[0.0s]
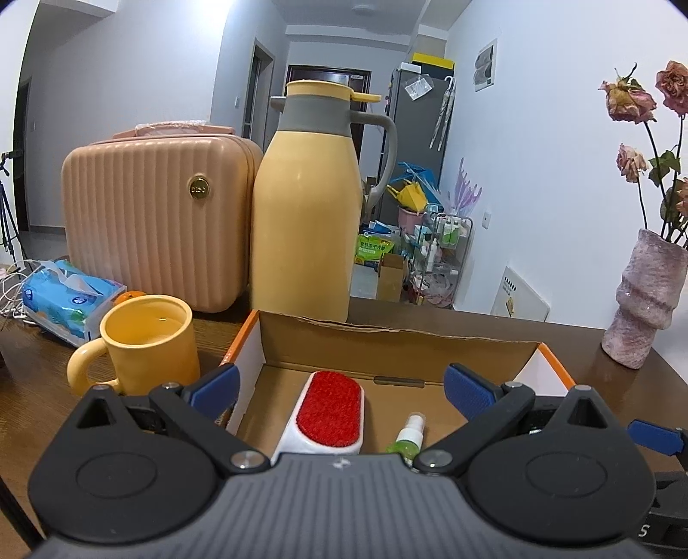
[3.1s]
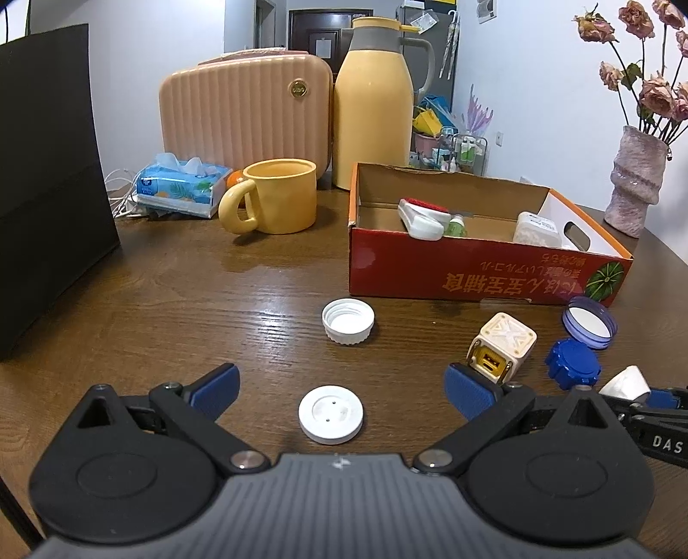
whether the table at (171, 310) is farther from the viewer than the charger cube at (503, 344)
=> yes
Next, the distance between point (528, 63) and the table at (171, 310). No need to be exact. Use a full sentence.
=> The segment joining point (528, 63) and the table at (171, 310) has a length of 1.86 metres.
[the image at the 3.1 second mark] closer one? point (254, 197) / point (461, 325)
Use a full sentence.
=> Of point (254, 197) and point (461, 325), the lower depth value goes to point (461, 325).
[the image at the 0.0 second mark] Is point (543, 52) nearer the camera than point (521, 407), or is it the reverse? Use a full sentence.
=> Looking at point (543, 52) and point (521, 407), what sits nearer the lens is point (521, 407).
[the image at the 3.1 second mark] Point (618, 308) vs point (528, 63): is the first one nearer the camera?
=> yes
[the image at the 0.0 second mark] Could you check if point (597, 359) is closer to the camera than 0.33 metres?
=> no
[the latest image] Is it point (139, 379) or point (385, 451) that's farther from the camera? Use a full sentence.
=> Of point (139, 379) and point (385, 451), the one sitting further away is point (139, 379).
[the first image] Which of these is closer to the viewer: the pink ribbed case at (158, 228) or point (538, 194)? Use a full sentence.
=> Comparing how far the pink ribbed case at (158, 228) and point (538, 194) are from the camera, the nearer is the pink ribbed case at (158, 228).
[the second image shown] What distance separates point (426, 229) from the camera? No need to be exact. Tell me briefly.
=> Along the camera's viewing axis, point (426, 229) is 0.23 metres out.
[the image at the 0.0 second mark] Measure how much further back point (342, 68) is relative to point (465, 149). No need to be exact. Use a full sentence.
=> Taking point (465, 149) as the reference, point (342, 68) is farther away by 1.58 metres.
